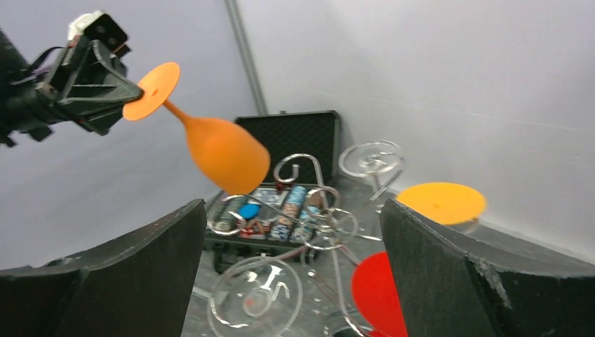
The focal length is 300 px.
In camera coordinates, point (330, 235) has a depth of 70.0 centimetres.
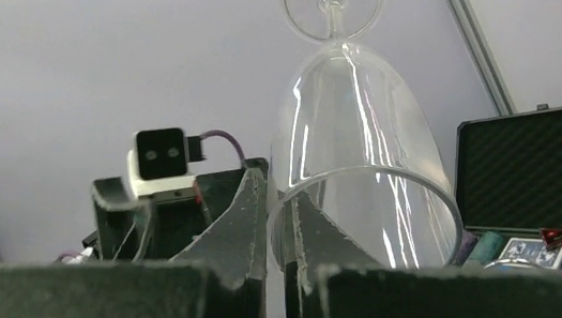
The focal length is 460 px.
In camera coordinates, point (41, 202) has a depth of 82.7 centimetres.
